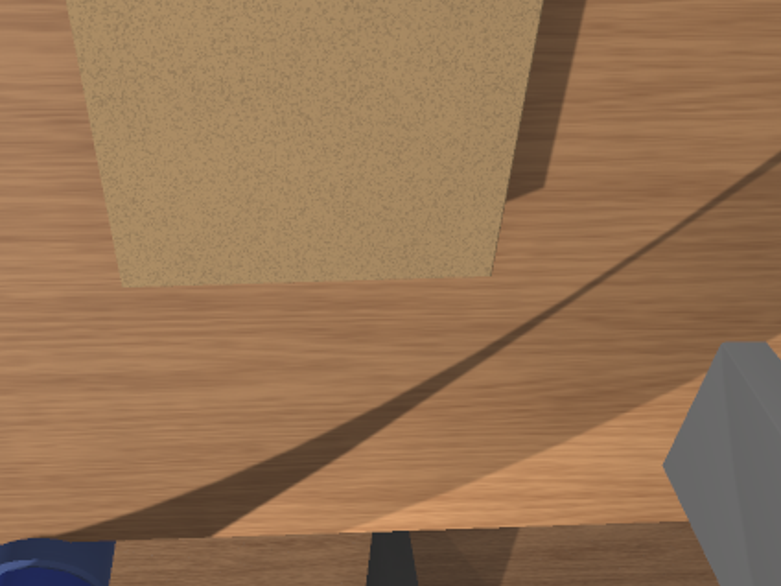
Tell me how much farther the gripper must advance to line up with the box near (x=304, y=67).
0.208 m
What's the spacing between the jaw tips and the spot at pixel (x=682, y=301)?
0.395 m
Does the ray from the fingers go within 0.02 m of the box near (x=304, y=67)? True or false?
False
